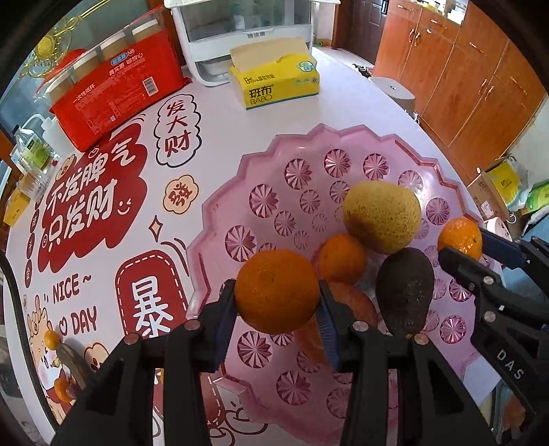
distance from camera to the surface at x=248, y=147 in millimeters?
266 mm

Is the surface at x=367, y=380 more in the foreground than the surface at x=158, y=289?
yes

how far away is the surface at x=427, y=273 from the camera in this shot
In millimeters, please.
138 mm

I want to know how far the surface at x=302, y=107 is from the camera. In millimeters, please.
296 mm

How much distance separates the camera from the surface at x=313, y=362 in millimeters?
145 mm

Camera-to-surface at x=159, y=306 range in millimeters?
192 mm

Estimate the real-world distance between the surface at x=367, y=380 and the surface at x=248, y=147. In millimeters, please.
277 mm

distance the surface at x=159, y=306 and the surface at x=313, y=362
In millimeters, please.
164 mm

